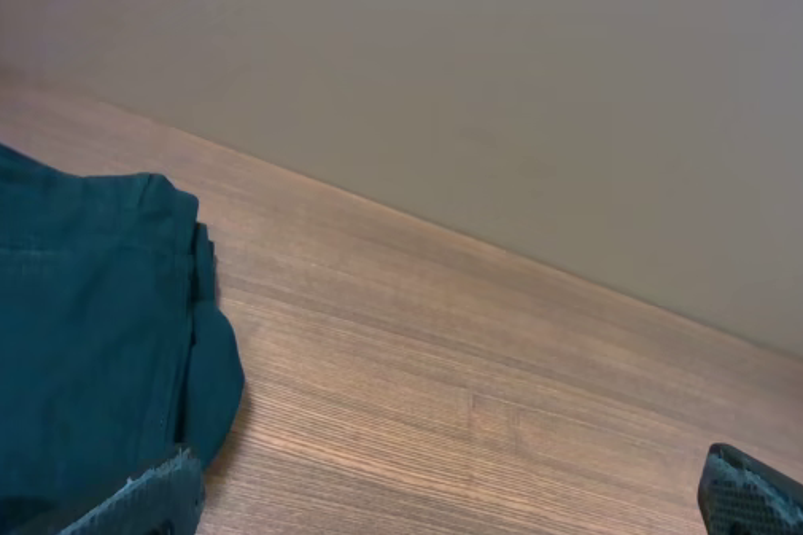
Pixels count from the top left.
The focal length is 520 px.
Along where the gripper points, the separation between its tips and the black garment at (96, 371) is 12 cm.
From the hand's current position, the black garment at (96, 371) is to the left.
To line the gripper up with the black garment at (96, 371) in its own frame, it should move 17 cm to the left and 7 cm down.
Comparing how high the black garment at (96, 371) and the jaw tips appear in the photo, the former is higher.
